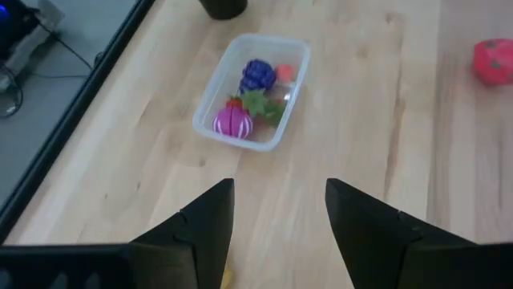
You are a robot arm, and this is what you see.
Q: When pixel columns are numbered from the right, which object has the smaller column index, the pink fruit near [232, 124] or the red strawberry near [492, 64]?
A: The red strawberry.
Q: If you stood behind the lens, would the red strawberry near [492, 64] be on your right compared to the pink fruit near [232, 124]?
A: Yes.
